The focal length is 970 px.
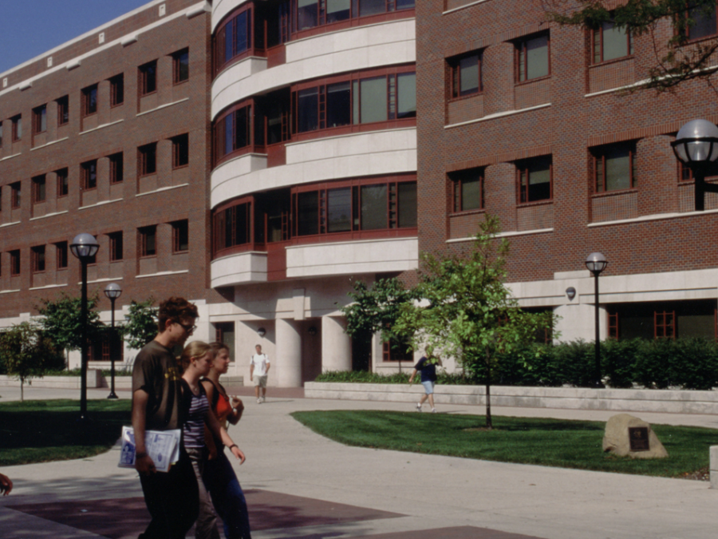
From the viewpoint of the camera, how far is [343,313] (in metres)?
33.9

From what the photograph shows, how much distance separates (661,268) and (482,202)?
22.2 ft

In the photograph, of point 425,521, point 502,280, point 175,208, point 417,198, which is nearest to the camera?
point 425,521

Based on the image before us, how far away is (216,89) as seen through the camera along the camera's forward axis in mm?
40159

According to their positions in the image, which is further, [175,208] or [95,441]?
[175,208]

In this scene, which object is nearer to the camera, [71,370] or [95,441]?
[95,441]

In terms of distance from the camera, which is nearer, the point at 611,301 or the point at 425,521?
the point at 425,521

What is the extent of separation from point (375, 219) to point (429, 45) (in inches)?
243

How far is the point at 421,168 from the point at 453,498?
910 inches

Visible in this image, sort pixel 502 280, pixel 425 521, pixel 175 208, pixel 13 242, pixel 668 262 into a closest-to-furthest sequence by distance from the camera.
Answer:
1. pixel 425 521
2. pixel 502 280
3. pixel 668 262
4. pixel 175 208
5. pixel 13 242

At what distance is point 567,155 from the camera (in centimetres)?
2922

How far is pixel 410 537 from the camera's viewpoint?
8.14 m

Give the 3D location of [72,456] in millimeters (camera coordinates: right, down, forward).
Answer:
(-4397, 2871, 14833)

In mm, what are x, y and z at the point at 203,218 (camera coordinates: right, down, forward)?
(-6622, -2179, 41327)

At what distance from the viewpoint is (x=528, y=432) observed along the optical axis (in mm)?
17956

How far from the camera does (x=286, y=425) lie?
20542 mm

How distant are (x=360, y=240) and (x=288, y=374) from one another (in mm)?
7023

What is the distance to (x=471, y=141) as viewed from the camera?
31744 mm

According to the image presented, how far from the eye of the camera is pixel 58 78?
5094 cm

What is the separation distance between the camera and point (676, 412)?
2278cm

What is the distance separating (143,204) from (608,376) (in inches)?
1021

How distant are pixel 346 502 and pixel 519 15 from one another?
23341mm

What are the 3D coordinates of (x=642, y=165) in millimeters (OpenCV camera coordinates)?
(7971, -2916, 27584)
